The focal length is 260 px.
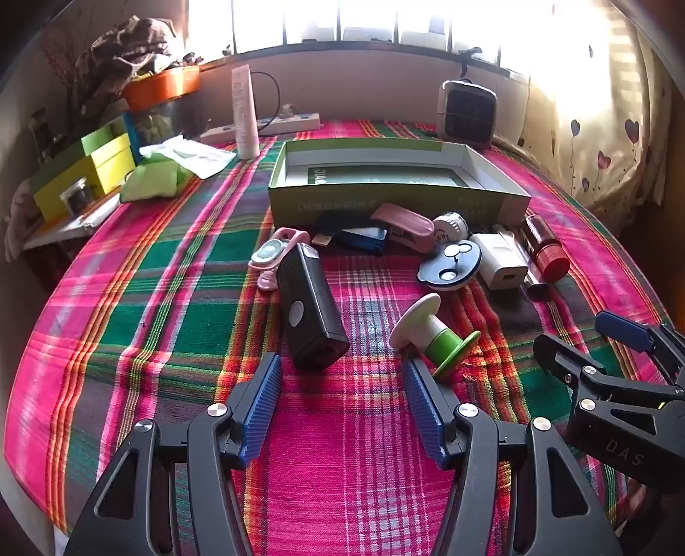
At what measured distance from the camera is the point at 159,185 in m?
0.25

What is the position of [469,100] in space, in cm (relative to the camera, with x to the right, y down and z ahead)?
(23.4, -34.9, 34.7)

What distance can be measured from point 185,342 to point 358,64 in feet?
2.25

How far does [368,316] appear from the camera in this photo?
5.78 inches

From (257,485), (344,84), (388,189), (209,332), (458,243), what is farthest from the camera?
(344,84)

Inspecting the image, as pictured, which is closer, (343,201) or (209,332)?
(209,332)

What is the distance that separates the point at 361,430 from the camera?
0.10 meters

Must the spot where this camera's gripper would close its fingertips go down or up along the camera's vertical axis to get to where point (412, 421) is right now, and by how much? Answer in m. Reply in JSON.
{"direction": "down", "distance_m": 0.024}

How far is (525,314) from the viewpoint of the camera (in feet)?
0.47

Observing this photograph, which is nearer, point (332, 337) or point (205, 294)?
point (332, 337)

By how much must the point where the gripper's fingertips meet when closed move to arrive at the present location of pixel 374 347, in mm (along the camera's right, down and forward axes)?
(17, -6, 2)

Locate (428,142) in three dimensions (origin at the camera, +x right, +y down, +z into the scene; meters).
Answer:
(0.112, -0.192, 0.288)

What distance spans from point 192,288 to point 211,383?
7.7 centimetres

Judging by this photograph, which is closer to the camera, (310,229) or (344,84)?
(310,229)

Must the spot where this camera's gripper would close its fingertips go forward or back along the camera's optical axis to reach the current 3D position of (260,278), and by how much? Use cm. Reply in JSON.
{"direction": "forward", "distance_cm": 3.3}

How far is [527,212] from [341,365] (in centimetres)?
27.8

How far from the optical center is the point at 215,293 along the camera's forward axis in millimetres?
158

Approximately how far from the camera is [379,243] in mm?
175

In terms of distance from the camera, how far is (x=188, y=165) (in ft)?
0.84

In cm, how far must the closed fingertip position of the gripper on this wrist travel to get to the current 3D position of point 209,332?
7.8

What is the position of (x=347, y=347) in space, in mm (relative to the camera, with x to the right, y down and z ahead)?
(3, 25, 116)

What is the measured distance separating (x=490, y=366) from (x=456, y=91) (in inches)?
18.87

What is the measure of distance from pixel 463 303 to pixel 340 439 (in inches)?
4.23

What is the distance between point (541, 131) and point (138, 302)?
85.8cm

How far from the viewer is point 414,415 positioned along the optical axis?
96 millimetres

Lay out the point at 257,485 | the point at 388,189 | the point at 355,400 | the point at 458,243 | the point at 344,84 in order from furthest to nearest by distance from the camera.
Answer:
the point at 344,84 > the point at 388,189 > the point at 458,243 > the point at 355,400 > the point at 257,485

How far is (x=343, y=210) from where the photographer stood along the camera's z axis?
0.647 feet
